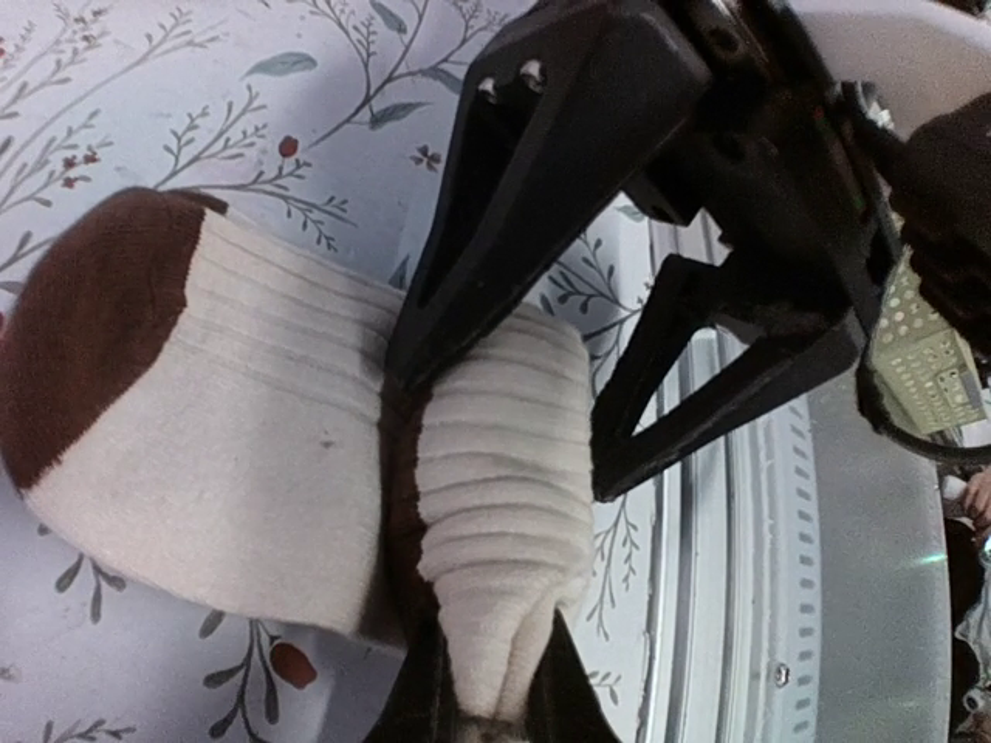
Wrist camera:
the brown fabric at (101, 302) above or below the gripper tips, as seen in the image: above
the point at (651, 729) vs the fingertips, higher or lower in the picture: lower
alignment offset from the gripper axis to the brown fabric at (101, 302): left: 7 cm, up: 6 cm
